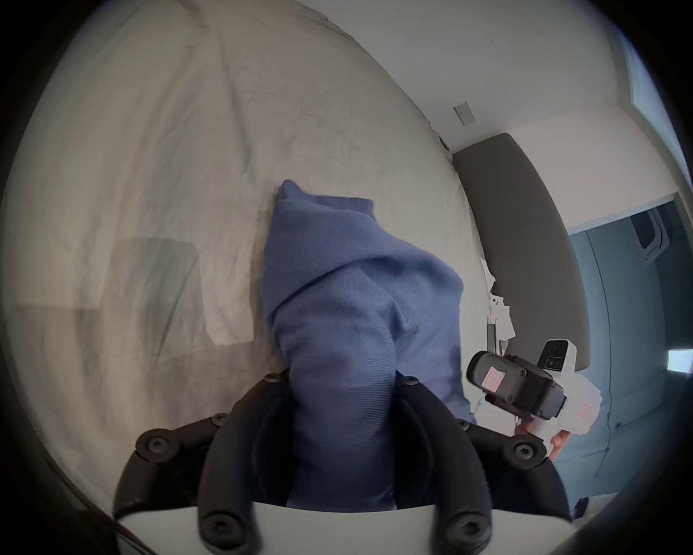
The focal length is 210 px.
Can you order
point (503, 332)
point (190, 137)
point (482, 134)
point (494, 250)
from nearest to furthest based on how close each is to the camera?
point (190, 137) < point (503, 332) < point (494, 250) < point (482, 134)

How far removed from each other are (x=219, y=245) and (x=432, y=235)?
326 mm

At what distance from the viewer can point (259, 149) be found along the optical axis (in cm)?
11.7

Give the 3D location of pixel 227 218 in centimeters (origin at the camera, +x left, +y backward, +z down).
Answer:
(6.7, -9.9, -3.4)

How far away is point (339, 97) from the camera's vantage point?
224 millimetres

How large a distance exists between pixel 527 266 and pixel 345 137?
3.375 feet

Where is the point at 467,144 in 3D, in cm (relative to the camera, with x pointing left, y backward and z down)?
(-87.4, -111.8, -97.6)

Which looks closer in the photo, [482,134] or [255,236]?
[255,236]

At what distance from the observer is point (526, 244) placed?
0.761 meters

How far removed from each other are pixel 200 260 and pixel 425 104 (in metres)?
1.454

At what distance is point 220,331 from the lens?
0.089 meters

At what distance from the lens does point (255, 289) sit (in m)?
0.104

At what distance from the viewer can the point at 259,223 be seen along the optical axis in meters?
0.113

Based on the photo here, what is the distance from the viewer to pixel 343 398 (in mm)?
77

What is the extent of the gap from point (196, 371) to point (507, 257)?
46.06 inches

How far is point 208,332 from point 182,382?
2.9cm

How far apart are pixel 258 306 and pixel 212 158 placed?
0.308ft

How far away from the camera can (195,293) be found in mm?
82

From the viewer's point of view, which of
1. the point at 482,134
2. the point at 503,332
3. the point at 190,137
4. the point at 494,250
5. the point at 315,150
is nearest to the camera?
the point at 190,137

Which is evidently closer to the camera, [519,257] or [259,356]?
[259,356]

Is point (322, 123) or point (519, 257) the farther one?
point (519, 257)

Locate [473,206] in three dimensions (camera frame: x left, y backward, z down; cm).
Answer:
(-75.5, -102.7, -43.2)

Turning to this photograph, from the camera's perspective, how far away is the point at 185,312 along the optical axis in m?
0.077
